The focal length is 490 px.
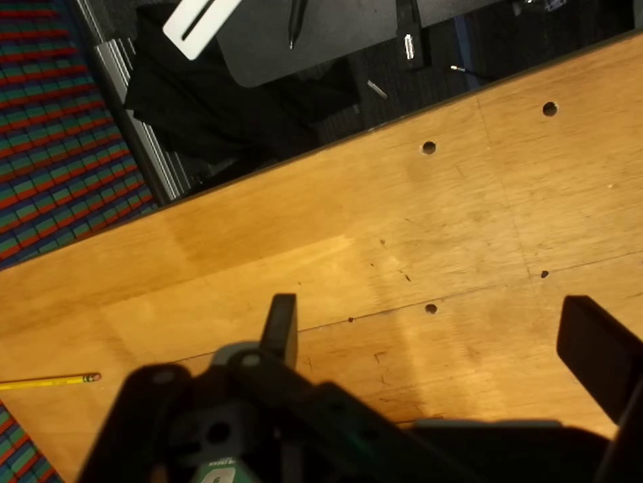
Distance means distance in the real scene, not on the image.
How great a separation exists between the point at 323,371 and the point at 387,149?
0.717 ft

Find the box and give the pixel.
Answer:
(222, 473)

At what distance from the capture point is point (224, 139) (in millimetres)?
989

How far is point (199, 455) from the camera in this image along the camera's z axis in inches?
4.42

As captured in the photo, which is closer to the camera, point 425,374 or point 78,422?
point 425,374

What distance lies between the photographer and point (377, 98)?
1.047m

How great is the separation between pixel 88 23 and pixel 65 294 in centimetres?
79.5

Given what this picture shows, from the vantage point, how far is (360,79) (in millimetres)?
1035

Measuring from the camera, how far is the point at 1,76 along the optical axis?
895 millimetres

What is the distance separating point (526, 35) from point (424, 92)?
0.710 ft

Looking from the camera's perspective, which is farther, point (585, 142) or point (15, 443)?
point (15, 443)

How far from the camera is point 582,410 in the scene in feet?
1.327

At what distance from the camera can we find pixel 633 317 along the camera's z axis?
35.7 centimetres

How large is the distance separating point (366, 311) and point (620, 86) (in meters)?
0.244

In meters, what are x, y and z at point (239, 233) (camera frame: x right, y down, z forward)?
(-0.069, -0.006, 0.415)

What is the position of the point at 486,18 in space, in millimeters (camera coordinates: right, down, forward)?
(319, -430, 941)

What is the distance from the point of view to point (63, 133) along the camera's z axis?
99.7cm

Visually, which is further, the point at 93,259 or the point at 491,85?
the point at 93,259
